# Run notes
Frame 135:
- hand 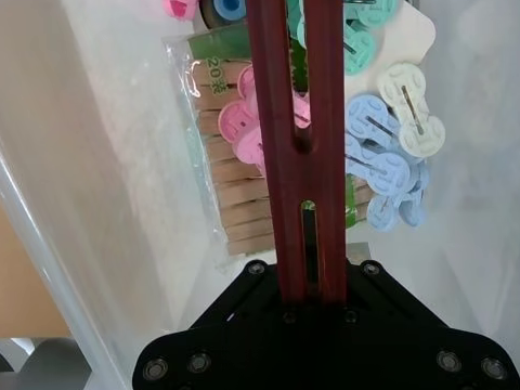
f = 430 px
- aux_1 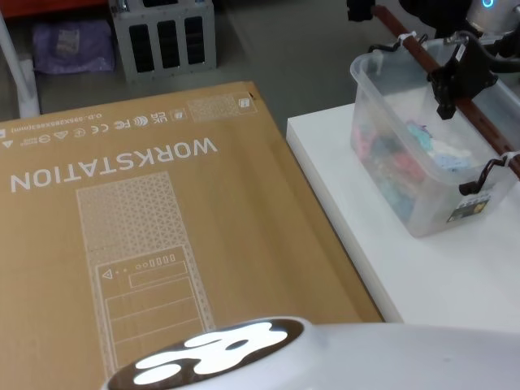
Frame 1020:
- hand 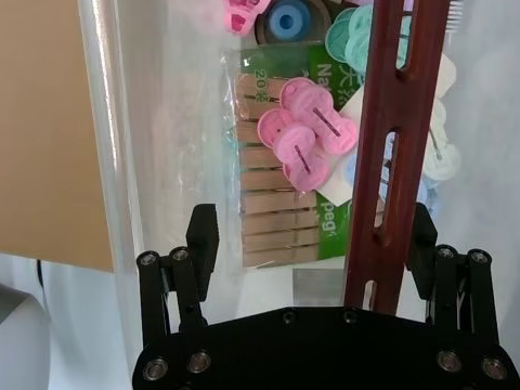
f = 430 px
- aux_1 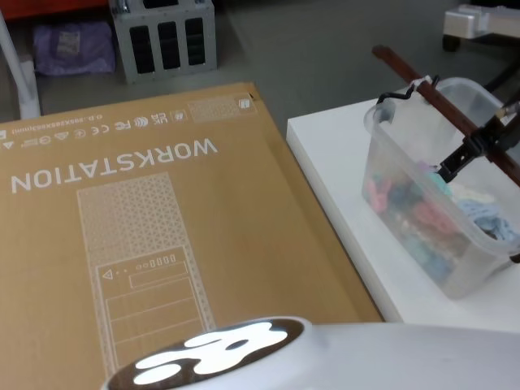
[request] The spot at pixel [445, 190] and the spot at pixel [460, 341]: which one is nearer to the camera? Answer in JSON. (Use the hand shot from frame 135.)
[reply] {"value": "spot at pixel [460, 341]"}
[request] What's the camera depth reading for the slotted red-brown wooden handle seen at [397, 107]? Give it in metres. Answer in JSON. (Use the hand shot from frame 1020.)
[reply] {"value_m": 0.115}
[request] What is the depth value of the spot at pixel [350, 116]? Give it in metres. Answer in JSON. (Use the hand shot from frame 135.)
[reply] {"value_m": 0.237}
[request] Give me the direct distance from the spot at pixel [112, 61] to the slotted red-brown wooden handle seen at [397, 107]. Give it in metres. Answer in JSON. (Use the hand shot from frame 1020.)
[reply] {"value_m": 0.100}
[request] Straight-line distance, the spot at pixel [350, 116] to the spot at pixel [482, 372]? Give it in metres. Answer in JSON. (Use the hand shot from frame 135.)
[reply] {"value_m": 0.159}
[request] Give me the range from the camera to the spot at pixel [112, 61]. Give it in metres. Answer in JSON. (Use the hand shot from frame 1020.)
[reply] {"value_m": 0.151}
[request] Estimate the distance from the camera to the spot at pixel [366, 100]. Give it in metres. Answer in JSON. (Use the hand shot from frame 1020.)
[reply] {"value_m": 0.117}
